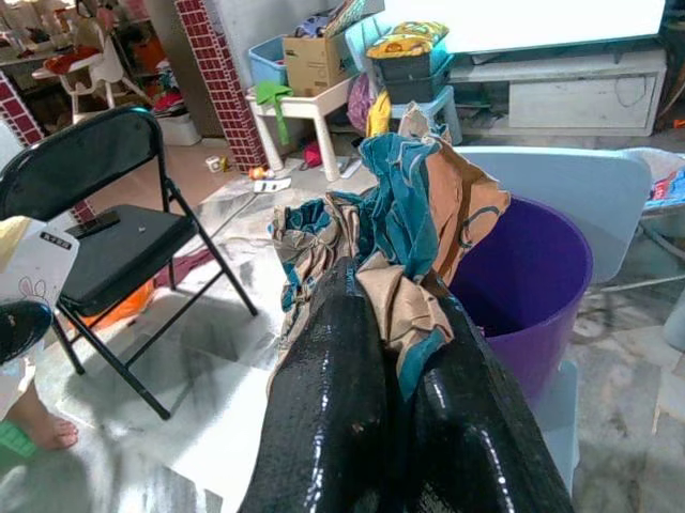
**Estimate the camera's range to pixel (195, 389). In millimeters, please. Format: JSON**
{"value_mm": 1196}

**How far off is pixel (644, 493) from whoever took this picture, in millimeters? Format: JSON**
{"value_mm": 792}

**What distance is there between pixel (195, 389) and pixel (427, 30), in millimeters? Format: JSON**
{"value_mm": 1595}

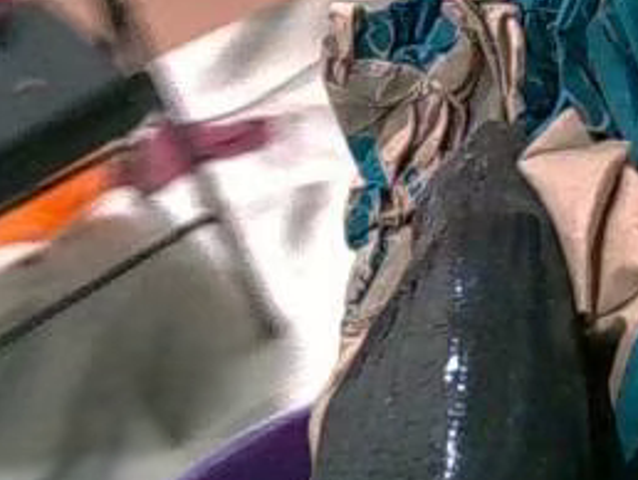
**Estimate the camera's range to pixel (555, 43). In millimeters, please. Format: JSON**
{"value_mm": 86}

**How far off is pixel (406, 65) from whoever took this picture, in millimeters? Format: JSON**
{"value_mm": 130}

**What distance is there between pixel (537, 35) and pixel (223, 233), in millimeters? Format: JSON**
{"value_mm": 1162}

